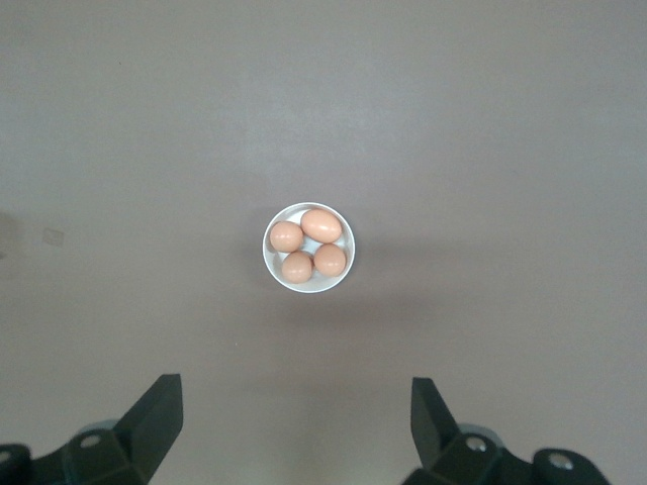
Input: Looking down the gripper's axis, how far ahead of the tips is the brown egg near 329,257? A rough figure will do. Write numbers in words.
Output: Thirty-five centimetres.
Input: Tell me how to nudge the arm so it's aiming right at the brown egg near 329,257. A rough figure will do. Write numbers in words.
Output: Two centimetres to the right and zero centimetres up.
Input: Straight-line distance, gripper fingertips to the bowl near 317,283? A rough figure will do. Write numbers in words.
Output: Thirty-six centimetres.
